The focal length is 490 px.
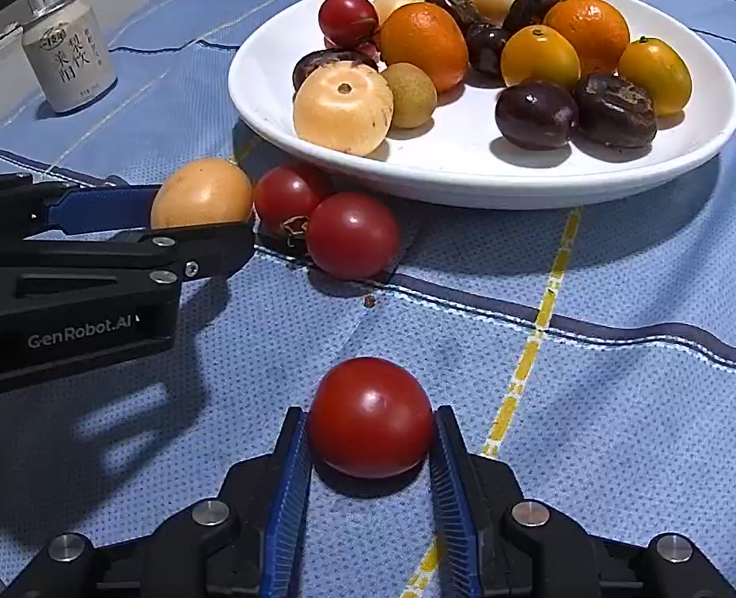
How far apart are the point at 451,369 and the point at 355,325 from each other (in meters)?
0.03

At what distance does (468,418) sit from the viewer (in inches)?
5.17

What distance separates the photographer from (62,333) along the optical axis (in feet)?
0.29

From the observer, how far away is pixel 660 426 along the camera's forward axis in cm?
11.7

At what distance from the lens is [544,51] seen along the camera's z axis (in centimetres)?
18.2

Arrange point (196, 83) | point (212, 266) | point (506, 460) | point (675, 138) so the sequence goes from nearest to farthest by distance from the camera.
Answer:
point (506, 460) < point (212, 266) < point (675, 138) < point (196, 83)

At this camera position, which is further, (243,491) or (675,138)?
(675,138)

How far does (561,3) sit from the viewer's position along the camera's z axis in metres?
0.20

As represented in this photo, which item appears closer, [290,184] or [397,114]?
[290,184]

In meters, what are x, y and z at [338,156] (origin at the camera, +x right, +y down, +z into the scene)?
(-0.010, -0.046, 0.153)

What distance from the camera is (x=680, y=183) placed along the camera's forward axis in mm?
177

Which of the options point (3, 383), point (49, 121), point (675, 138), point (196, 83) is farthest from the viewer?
point (49, 121)

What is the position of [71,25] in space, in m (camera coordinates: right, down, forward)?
(-0.227, -0.209, 0.279)

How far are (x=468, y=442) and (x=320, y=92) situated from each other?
0.448ft

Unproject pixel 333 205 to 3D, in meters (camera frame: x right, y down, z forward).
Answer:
(-0.011, -0.031, 0.157)

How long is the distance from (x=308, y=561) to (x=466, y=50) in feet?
0.71

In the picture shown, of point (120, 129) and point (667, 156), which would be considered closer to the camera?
point (667, 156)

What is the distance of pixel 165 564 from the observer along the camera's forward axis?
63mm

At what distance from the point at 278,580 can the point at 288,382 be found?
7.9 cm

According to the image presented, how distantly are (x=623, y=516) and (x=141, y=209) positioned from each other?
20.7 centimetres

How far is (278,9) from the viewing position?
0.38 metres

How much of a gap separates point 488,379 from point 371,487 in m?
0.05

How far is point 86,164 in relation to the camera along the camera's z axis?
0.851ft
